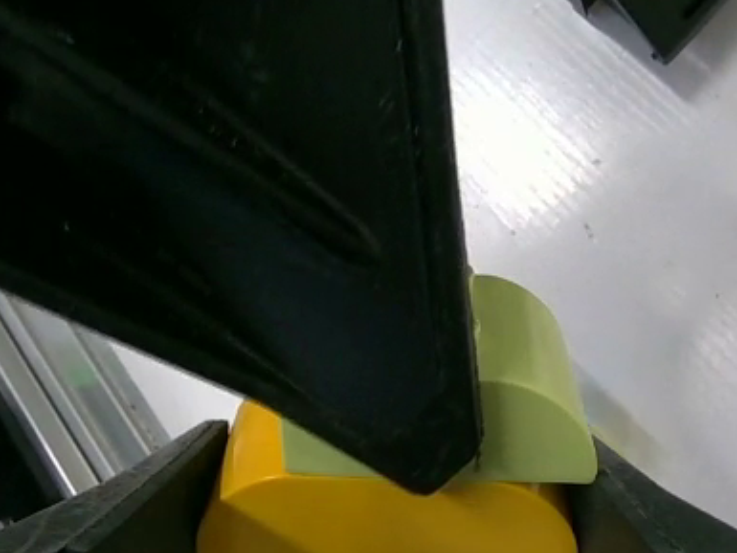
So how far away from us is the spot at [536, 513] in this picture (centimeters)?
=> 11 centimeters, roughly.
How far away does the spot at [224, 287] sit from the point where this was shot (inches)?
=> Around 3 inches.
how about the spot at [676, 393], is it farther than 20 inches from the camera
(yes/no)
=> No.
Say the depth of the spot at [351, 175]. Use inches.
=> Roughly 3 inches from the viewpoint.
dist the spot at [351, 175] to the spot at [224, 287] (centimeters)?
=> ~2 centimeters
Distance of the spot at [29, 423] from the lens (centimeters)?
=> Its depth is about 45 centimeters.
